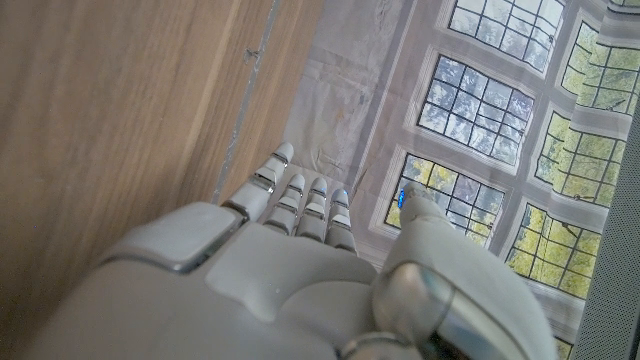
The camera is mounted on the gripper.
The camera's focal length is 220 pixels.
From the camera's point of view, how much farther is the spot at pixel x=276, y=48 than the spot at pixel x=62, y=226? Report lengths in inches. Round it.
8
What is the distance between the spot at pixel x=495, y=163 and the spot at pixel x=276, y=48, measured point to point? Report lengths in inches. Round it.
22
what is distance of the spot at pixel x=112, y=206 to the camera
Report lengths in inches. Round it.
5
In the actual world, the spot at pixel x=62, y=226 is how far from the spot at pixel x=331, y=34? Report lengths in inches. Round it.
23
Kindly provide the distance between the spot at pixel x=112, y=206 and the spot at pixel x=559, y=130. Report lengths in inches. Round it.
34
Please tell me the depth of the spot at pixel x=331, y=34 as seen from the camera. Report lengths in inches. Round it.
21
